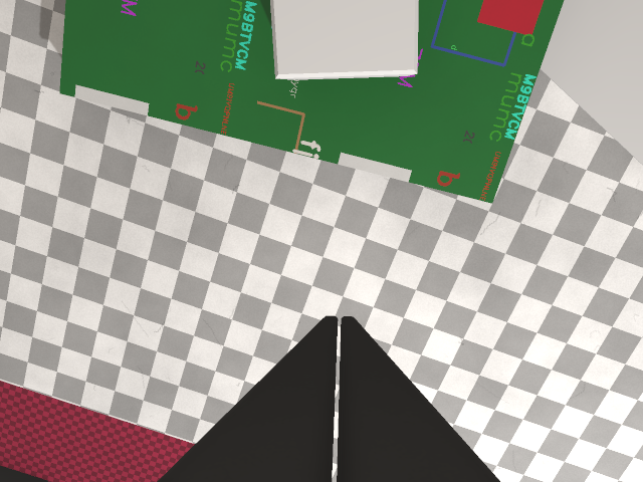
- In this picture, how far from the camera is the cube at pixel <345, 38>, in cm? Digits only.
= 16.7
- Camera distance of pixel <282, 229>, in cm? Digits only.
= 25.9
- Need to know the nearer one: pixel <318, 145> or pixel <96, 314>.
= pixel <318, 145>
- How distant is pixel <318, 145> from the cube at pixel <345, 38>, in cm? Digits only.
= 6.6
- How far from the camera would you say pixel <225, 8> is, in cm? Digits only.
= 21.4
